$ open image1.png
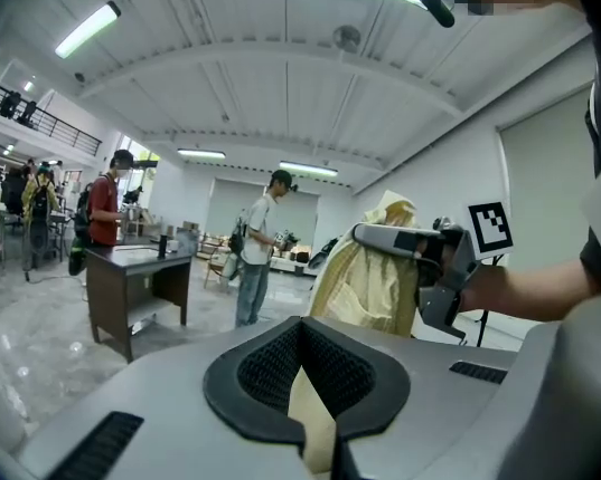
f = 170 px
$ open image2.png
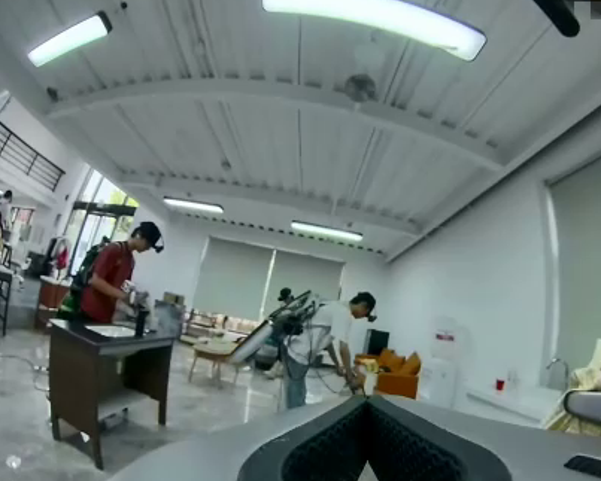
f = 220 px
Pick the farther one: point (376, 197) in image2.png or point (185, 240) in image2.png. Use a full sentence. Ranking point (376, 197) in image2.png and point (185, 240) in image2.png by depth, the farther comes out as point (185, 240) in image2.png.
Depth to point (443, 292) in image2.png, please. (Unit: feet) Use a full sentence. Measured from the camera, point (443, 292) in image2.png is 8.1 feet away.
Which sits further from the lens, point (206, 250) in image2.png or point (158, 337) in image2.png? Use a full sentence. Measured from the camera, the farther of point (158, 337) in image2.png and point (206, 250) in image2.png is point (206, 250) in image2.png.
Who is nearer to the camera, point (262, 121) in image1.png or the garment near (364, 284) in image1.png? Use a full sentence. Point (262, 121) in image1.png and the garment near (364, 284) in image1.png differ in depth, and the closer of them is the garment near (364, 284) in image1.png.
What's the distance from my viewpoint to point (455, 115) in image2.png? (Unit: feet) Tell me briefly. Point (455, 115) in image2.png is at a depth of 5.2 feet.
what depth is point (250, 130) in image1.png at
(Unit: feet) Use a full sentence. From the look of it, point (250, 130) in image1.png is 8.8 feet from the camera.
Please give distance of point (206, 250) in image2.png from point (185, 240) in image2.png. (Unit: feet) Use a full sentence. Point (206, 250) in image2.png and point (185, 240) in image2.png are 1.9 feet apart.
